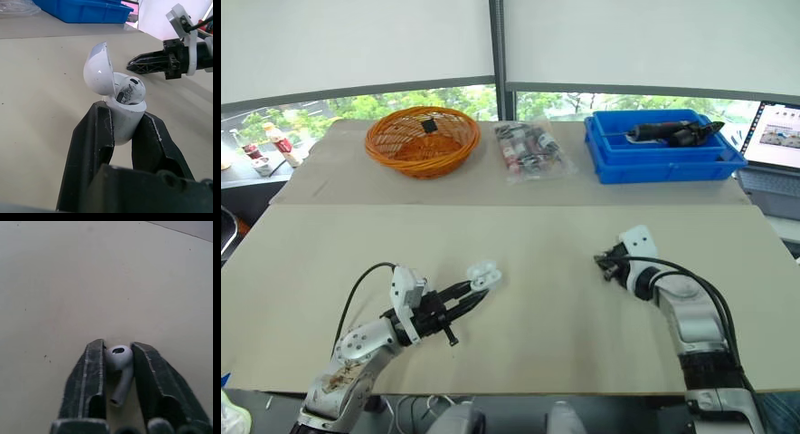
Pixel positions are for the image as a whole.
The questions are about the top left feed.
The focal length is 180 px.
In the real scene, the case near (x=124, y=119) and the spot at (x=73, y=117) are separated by 10.6 centimeters, point to point.
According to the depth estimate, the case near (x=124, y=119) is 7.8 centimeters from the camera.
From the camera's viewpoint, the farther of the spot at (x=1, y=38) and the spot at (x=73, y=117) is the spot at (x=1, y=38).
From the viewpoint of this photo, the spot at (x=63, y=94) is 20.1 centimeters away.
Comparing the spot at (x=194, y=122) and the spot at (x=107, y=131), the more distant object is the spot at (x=194, y=122).
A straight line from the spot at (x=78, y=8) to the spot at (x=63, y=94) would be 30.6 centimeters long.
